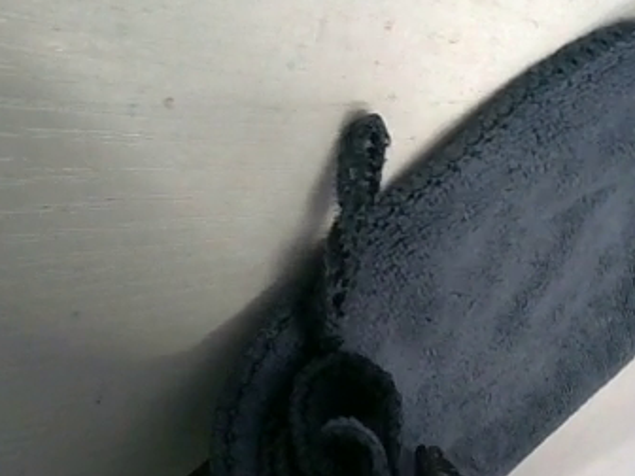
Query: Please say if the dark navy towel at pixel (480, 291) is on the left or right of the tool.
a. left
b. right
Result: b. right
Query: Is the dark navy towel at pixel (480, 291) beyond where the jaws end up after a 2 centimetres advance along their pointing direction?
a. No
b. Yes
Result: b. Yes
